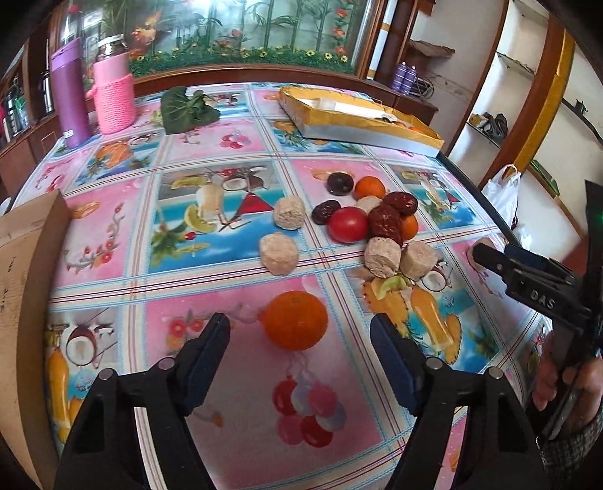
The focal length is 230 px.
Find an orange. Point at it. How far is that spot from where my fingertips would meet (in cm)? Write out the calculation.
Where the fingertips would meet: at (300, 314), depth ≈ 13.1 cm
Orange: at (295, 320), depth ≈ 11.5 cm
Ahead = object depth - fingertip depth = 11.5 - 13.1 = -1.6 cm
Right of the fingertips ≈ -0.2 cm
Down from the fingertips ≈ -0.1 cm
Distance = √(ahead² + right² + down²) = √((-1.6)² + (-0.2)² + (-0.1)²) = 1.6 cm
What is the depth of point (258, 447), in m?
0.091
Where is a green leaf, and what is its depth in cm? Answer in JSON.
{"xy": [187, 109], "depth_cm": 27.1}
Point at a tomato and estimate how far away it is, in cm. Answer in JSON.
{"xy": [348, 224], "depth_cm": 17.6}
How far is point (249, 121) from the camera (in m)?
0.322
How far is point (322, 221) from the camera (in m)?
0.194
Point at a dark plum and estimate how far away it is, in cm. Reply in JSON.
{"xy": [339, 184], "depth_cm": 22.0}
